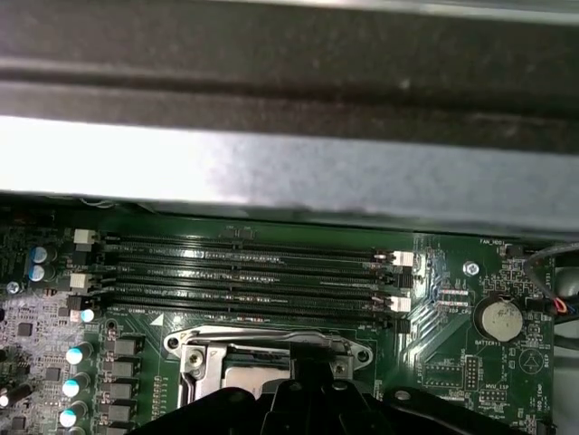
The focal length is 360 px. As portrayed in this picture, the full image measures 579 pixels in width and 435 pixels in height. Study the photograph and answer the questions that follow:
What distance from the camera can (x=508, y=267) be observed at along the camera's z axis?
180 millimetres

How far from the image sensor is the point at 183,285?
17.7cm

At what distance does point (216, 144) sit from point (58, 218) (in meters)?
0.186

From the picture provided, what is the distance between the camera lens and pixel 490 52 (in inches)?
1.25

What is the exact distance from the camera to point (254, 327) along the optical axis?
0.177 m

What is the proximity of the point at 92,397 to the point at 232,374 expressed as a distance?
7.2 cm

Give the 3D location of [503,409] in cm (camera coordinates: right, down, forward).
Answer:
(10.6, 9.3, 17.6)

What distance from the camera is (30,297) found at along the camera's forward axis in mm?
178

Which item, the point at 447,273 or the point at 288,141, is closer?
the point at 288,141

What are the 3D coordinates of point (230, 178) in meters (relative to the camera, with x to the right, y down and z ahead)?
(-0.005, -0.004, 0.033)

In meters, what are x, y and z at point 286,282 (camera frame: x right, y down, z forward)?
(-0.002, 0.030, 0.177)

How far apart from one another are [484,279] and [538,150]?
169 mm

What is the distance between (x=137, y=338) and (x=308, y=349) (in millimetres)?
84

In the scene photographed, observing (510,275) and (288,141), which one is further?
(510,275)

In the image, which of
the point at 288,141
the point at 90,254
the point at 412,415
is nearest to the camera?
the point at 288,141

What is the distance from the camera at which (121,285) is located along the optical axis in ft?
0.574

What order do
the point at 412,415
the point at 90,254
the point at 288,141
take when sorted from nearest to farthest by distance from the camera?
the point at 288,141 → the point at 412,415 → the point at 90,254

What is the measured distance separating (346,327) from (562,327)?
12.1 cm

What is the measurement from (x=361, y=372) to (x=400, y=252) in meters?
0.064

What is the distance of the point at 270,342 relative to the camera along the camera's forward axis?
0.174 m

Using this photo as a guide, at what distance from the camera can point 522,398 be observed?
176 mm

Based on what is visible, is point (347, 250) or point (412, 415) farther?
point (347, 250)

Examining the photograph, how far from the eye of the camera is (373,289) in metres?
0.176
